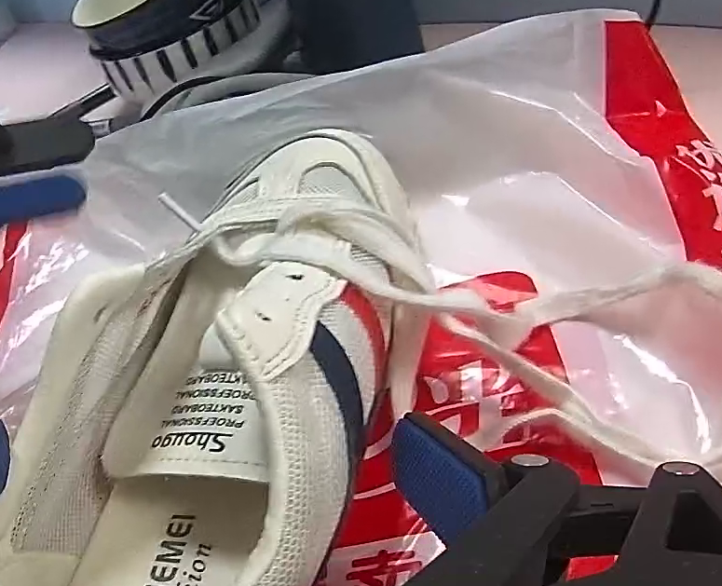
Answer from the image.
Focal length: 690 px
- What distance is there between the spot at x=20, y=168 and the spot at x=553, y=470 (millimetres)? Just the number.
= 175
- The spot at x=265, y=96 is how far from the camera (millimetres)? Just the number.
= 279
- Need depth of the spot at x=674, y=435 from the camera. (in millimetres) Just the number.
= 186
